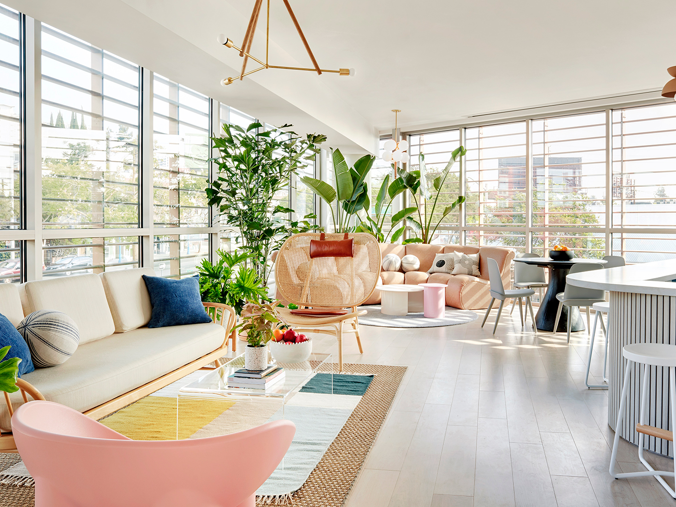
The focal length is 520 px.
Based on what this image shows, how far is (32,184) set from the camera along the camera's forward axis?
360cm

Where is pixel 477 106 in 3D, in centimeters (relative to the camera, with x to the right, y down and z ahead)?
(201, -211, 736)

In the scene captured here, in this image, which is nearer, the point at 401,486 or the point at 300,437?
the point at 401,486

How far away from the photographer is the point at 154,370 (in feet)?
9.96

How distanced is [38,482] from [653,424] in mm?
2718

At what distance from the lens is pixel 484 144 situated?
324 inches

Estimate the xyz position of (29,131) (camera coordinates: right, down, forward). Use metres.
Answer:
(-2.01, -0.80, 3.57)

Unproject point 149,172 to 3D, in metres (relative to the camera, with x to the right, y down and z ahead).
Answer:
(-1.66, -0.72, 4.77)

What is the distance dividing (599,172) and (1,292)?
7.03 m

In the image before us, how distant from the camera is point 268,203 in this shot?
558 centimetres

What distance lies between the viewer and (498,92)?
6606 mm

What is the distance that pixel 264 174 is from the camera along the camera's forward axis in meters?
5.46

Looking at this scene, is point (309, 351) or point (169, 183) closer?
point (309, 351)

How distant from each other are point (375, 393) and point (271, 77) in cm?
297

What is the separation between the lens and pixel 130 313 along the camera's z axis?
12.1 feet

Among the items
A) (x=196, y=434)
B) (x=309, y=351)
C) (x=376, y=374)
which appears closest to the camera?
(x=196, y=434)

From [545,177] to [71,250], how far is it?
6.32 m

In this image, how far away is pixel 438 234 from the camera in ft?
29.2

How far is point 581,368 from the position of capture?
4.08 metres

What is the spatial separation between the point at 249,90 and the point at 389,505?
3.78m

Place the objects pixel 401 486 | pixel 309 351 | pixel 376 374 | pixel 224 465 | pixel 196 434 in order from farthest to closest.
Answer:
pixel 376 374 > pixel 309 351 > pixel 196 434 > pixel 401 486 > pixel 224 465

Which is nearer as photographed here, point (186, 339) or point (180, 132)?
point (186, 339)

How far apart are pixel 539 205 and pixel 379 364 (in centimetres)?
460
